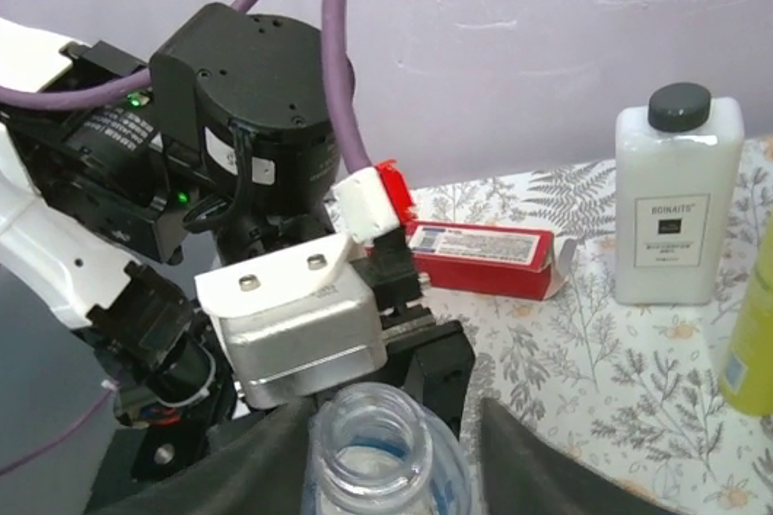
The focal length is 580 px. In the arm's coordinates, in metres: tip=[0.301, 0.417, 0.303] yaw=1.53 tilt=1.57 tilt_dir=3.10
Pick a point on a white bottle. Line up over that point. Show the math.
White bottle: pixel (680, 142)
Spot straight below the gripper: (404, 430)
Error right in the image: about 0.151 m
Error up in the image: about 0.241 m
Image right, in the arm's axes = (cos(yaw), sin(yaw)) = (cos(1.53), sin(1.53)) = (0.041, 0.999)
Image up, in the arm's axes = (-sin(yaw), cos(yaw)) = (-0.999, 0.041)
Move = error right * image right + error up * image up = 0.151 * (0.041, 0.999) + 0.241 * (-0.999, 0.041) = (-0.235, 0.161) m
Target = tip + move = (0.301, 0.417) + (-0.235, 0.161) = (0.066, 0.578) m
Distance to move = sqrt((-0.235)^2 + 0.161^2) = 0.285 m
Lined up before moving (within 0.02 m)? 0.285 >= 0.02, so no
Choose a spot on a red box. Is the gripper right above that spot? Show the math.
Red box: pixel (482, 258)
Spot straight below the gripper: (404, 430)
Error right in the image: about 0.012 m
Error up in the image: about 0.303 m
Image right, in the arm's axes = (cos(yaw), sin(yaw)) = (cos(1.53), sin(1.53)) = (0.041, 0.999)
Image up, in the arm's axes = (-sin(yaw), cos(yaw)) = (-0.999, 0.041)
Move = error right * image right + error up * image up = 0.012 * (0.041, 0.999) + 0.303 * (-0.999, 0.041) = (-0.302, 0.024) m
Target = tip + move = (0.301, 0.417) + (-0.302, 0.024) = (-0.001, 0.441) m
Distance to move = sqrt((-0.302)^2 + 0.024^2) = 0.303 m
Lined up (within 0.02 m)? 0.303 >= 0.02, so no
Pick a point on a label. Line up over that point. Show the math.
Label: pixel (670, 222)
Spot straight below the gripper: (404, 430)
Error right in the image: about 0.150 m
Error up in the image: about 0.242 m
Image right, in the arm's axes = (cos(yaw), sin(yaw)) = (cos(1.53), sin(1.53)) = (0.041, 0.999)
Image up, in the arm's axes = (-sin(yaw), cos(yaw)) = (-0.999, 0.041)
Move = error right * image right + error up * image up = 0.150 * (0.041, 0.999) + 0.242 * (-0.999, 0.041) = (-0.236, 0.160) m
Target = tip + move = (0.301, 0.417) + (-0.236, 0.160) = (0.065, 0.577) m
Distance to move = sqrt((-0.236)^2 + 0.160^2) = 0.285 m
Lined up before moving (within 0.02 m)? 0.285 >= 0.02, so no
